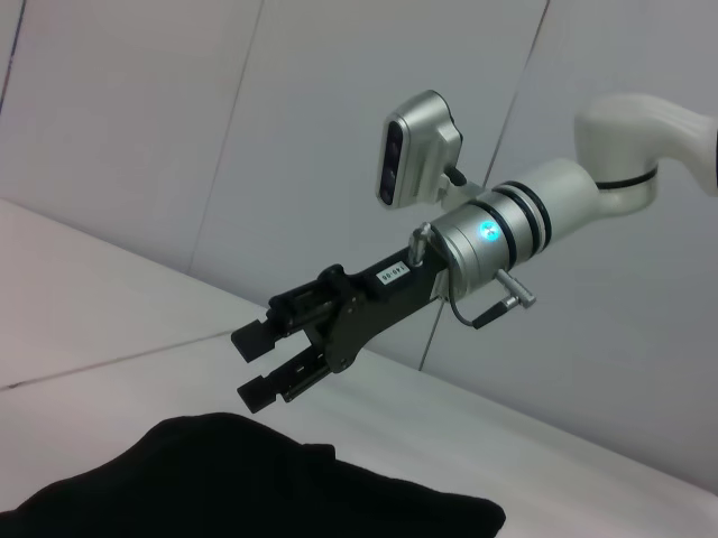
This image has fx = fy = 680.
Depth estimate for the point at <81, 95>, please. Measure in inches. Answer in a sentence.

The depth is 40.3 in.

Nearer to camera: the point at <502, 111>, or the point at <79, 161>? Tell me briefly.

Should be the point at <502, 111>.

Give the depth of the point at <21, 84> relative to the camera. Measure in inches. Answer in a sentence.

Its depth is about 41.0 in.

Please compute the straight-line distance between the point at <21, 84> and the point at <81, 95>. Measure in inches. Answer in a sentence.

I'd say 4.0 in.

